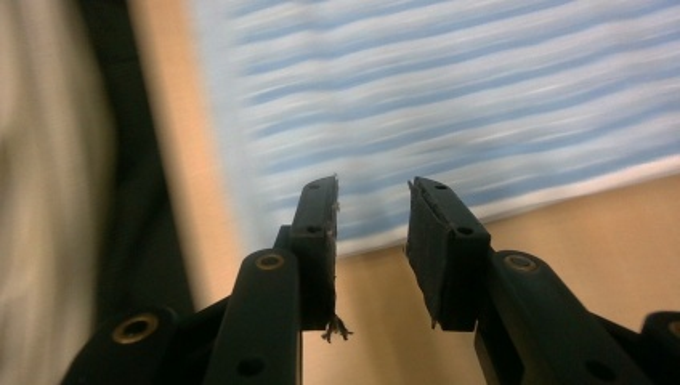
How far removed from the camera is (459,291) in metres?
0.078

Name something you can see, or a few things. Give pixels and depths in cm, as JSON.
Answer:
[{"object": "cloth", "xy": [448, 97], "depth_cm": 18.3}]

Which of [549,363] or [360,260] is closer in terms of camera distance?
[549,363]

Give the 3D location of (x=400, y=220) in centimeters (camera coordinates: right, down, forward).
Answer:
(2.9, 1.4, 16.9)

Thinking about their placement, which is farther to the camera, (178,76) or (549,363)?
(178,76)

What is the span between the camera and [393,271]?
16.4 centimetres

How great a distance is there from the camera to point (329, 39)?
7.59 inches

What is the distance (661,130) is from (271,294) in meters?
0.215

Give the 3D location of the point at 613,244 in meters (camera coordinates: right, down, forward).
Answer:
(0.130, 0.025, 0.164)

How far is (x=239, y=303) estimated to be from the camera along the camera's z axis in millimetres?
61

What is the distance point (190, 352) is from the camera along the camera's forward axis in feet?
0.204

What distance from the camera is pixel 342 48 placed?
191mm

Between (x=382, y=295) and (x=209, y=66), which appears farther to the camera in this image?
(x=209, y=66)

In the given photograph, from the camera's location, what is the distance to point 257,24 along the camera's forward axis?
7.74 inches

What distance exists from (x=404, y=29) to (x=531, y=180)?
105mm

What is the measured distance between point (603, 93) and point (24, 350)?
1.043ft

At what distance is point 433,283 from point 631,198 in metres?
0.149

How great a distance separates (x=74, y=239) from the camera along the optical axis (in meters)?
0.177
